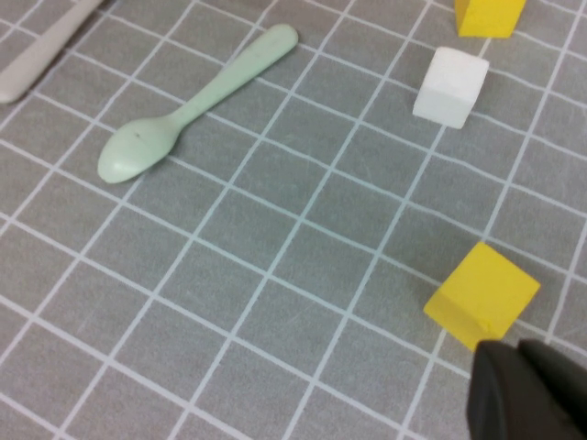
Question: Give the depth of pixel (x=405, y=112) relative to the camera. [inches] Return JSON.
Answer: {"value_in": 13.7}

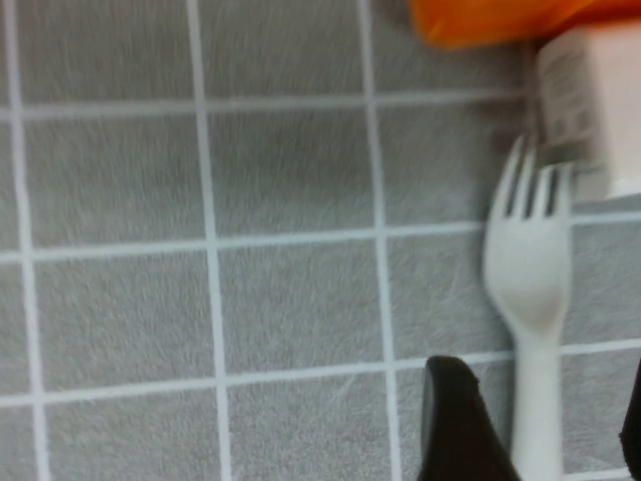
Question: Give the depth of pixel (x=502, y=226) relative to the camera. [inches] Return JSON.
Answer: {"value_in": 7.8}

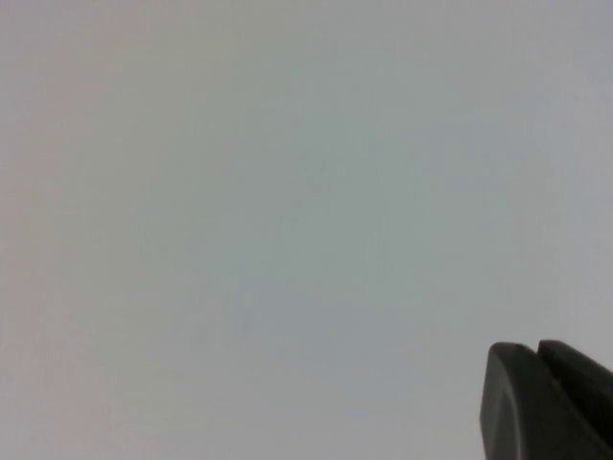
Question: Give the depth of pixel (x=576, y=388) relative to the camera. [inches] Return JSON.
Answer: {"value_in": 3.6}

